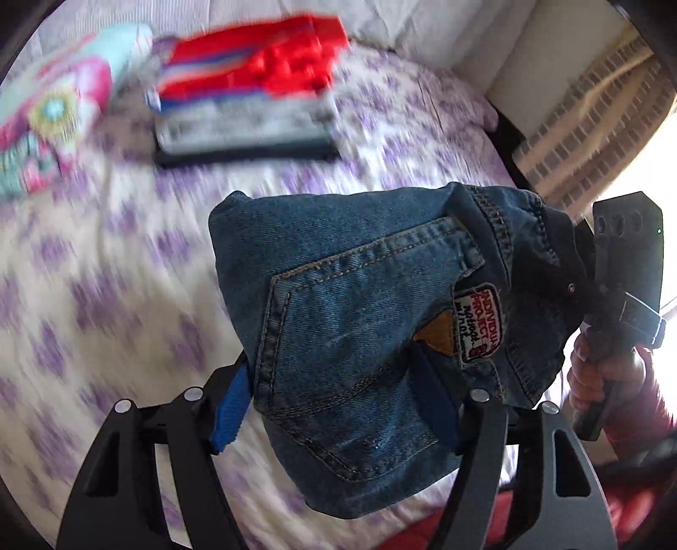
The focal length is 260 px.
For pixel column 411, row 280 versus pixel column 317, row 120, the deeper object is pixel column 317, row 120.
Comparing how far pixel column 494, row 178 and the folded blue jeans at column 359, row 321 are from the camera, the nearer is the folded blue jeans at column 359, row 321.
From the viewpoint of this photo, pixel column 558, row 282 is 10.9 cm away.
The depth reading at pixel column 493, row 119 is 60.3 cm.
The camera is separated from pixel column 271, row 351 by 9.8 cm.
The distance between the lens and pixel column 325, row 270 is 10.4 cm.
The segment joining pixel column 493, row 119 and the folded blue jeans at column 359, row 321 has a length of 87.4 cm.
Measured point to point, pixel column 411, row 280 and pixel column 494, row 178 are 73.1 cm apart.
